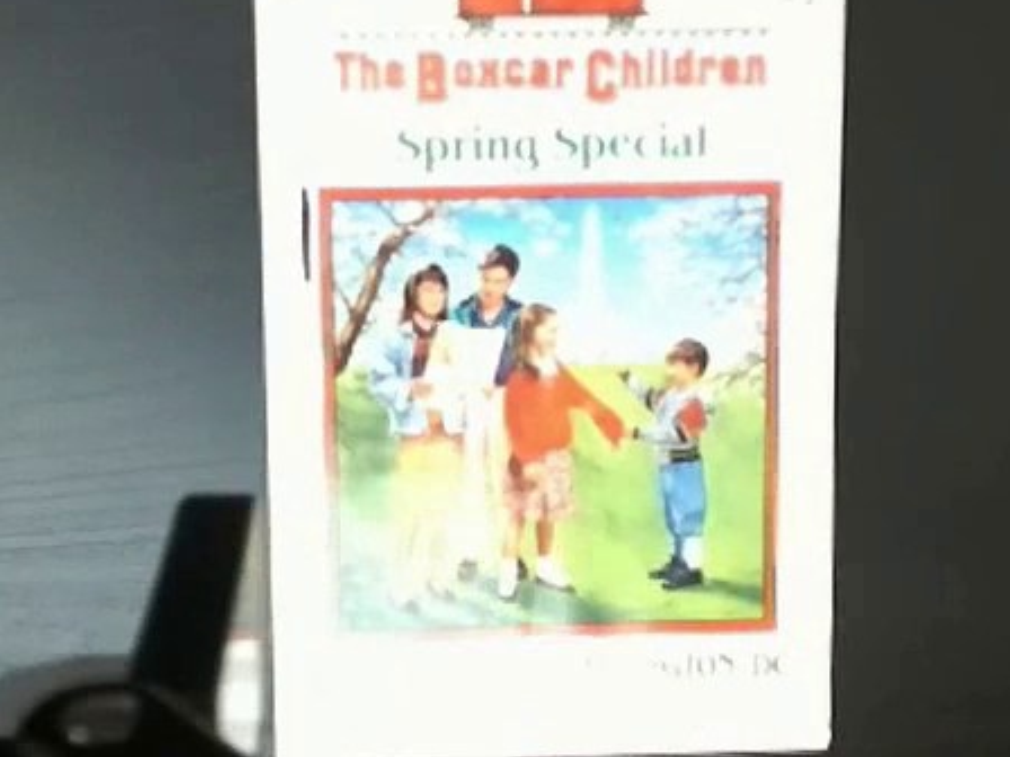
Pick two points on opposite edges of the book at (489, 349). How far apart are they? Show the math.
Actual size ≈ 13.7 cm
Edges: (267, 353), (835, 343)
Size in pixels = sqrt((835 - 267)^2 + (353 - 343)^2) = 568 px
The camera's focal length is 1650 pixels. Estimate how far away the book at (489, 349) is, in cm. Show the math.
Depth = focal length * actual size / size in pixels = 1650 * 13.7 / 568 = 39.8 cm
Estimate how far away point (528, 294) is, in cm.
39.6
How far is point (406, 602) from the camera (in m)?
0.405
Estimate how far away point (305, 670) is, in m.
0.406
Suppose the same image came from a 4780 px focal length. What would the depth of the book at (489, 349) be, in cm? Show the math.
Depth = focal length * actual size / size in pixels = 4780 * 13.7 / 568 = 115.3 cm
